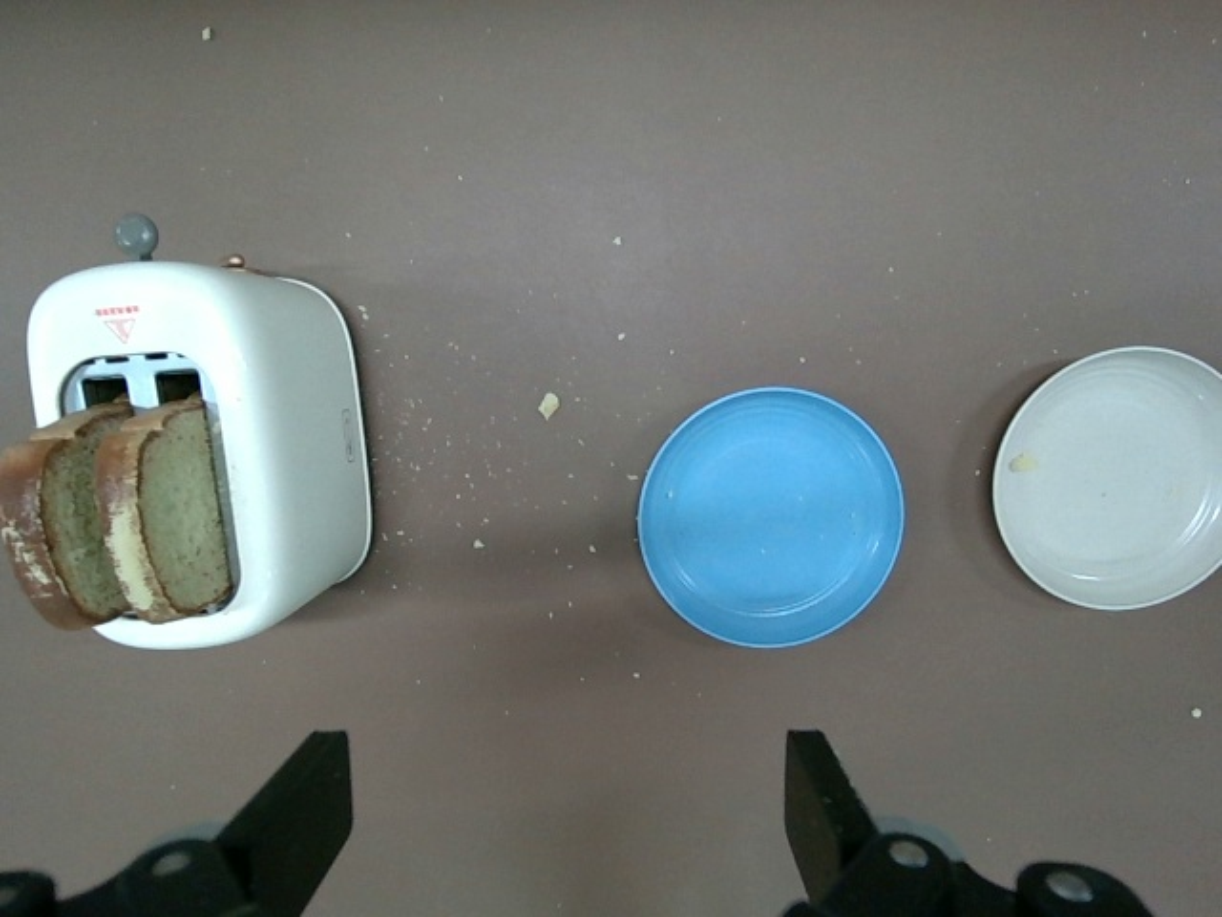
Input: I'm about to grab the blue plate. How wide is it?
(a) 4.1cm (b) 11.8cm (c) 20.0cm (d) 7.0cm
Output: (c)
Input: Which is closer to where the photo was taken from, the bread slice near x=48, y=511 or the toaster?
(a) the bread slice (b) the toaster
Output: (a)
